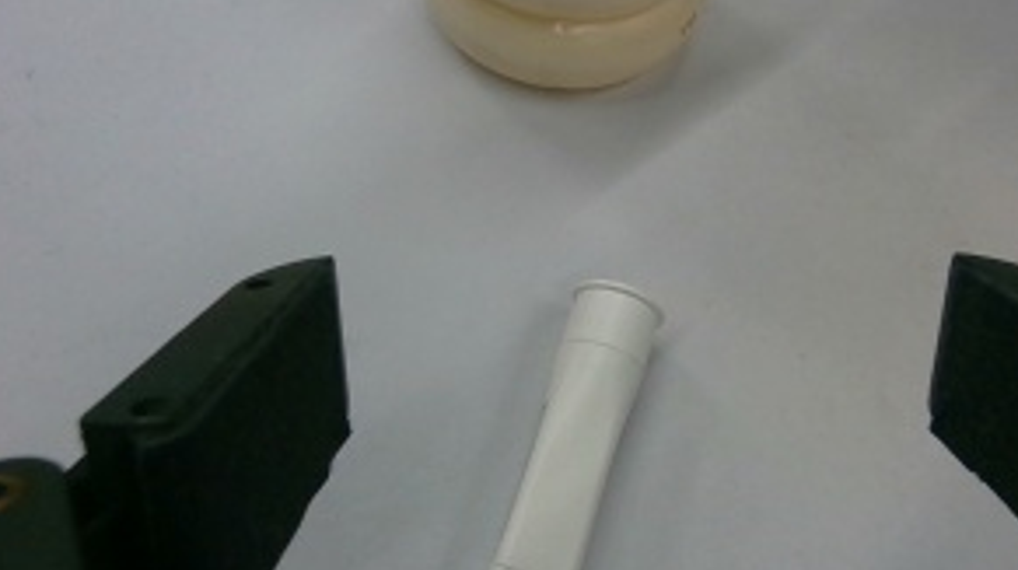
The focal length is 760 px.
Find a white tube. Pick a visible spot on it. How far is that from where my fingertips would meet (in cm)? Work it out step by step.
Where the fingertips would meet: pixel (645, 292), depth ≈ 11.4 cm
White tube: pixel (575, 456), depth ≈ 19.0 cm
Ahead = object depth − fingertip depth = 19.0 − 11.4 = 7.6 cm
Right of the fingertips ≈ -1.1 cm
Down from the fingertips ≈ 4.6 cm
Distance = √(ahead² + right² + down²) = √(7.6² + (-1.1)² + 4.6²) = 9.0 cm
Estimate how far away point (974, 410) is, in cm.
8.7
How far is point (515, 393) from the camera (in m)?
0.217
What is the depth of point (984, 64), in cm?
30.9
